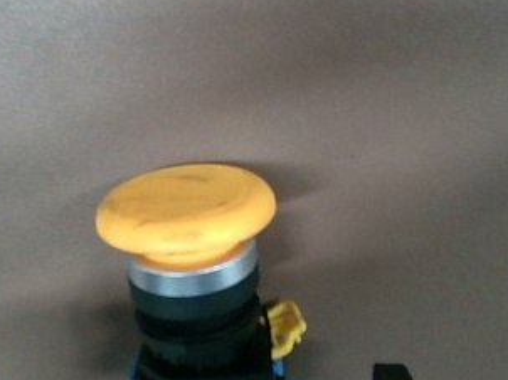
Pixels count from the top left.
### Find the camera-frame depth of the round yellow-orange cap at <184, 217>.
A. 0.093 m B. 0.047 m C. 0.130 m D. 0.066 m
C.

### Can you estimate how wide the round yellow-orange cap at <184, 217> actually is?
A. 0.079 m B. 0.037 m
B.

